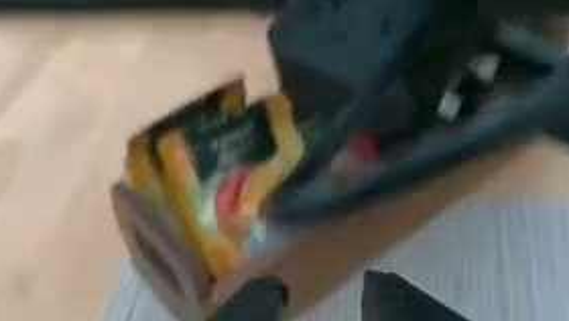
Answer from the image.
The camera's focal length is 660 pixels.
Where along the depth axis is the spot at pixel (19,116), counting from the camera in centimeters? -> 43.3
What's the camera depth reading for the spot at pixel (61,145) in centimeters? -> 40.8
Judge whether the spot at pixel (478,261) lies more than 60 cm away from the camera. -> No.
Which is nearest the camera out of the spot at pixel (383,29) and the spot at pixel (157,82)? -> spot at pixel (383,29)
